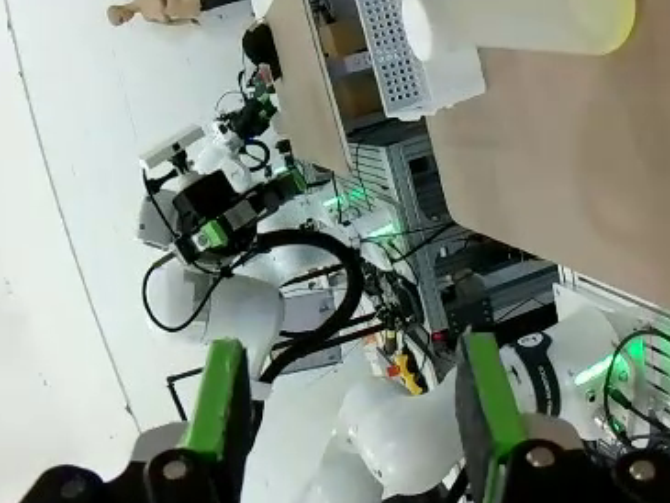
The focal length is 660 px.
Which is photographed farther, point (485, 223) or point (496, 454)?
point (485, 223)

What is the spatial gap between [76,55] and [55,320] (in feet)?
5.521

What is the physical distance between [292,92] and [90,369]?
2687 millimetres

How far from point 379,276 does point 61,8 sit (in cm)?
300.7

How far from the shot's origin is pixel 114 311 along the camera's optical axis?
4.112 metres

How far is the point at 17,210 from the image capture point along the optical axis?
3.861 metres

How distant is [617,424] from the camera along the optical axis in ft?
2.754

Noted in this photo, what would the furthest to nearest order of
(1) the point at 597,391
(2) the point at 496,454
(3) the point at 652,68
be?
(1) the point at 597,391 → (3) the point at 652,68 → (2) the point at 496,454

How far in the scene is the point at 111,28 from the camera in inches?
153.42

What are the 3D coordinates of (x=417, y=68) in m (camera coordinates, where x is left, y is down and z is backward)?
(-0.121, -0.265, -0.944)

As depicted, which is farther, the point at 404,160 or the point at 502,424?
the point at 404,160

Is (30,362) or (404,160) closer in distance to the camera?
(404,160)

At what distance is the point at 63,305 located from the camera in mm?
4014

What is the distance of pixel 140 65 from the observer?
13.101ft

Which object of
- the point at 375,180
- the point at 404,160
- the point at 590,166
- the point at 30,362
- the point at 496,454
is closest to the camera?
the point at 496,454

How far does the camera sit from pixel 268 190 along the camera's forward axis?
2.134 feet

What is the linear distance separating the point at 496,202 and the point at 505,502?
777mm

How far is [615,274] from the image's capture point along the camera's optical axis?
0.604 m

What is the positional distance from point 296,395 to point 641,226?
343.8 cm

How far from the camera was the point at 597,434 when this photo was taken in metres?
0.867

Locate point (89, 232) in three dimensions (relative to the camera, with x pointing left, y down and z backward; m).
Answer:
(1.546, -0.106, -4.011)

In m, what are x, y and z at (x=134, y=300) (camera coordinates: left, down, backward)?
(1.280, 0.323, -4.152)

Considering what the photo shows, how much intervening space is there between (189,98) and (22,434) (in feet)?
8.179
